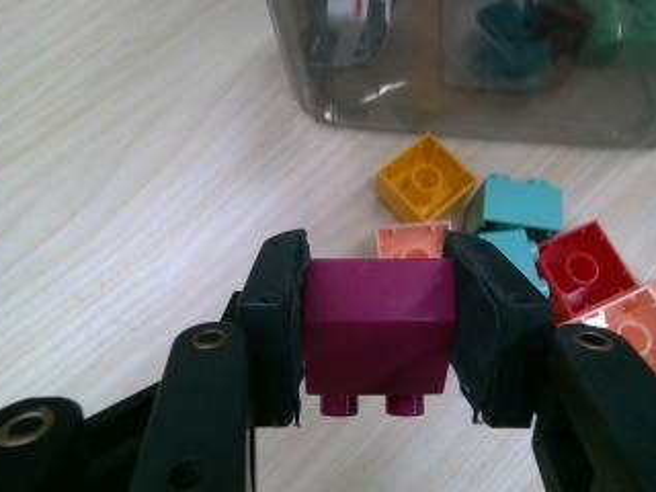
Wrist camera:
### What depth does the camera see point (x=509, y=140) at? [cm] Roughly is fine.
Depth: 22 centimetres.

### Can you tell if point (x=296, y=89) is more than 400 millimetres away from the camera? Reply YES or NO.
NO

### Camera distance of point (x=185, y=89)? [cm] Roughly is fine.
Somewhere near 24 centimetres.

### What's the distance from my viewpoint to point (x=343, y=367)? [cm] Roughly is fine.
Looks like 10 centimetres.

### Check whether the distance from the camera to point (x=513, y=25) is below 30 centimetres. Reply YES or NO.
YES

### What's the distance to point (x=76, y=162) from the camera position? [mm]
Maybe 225 millimetres.

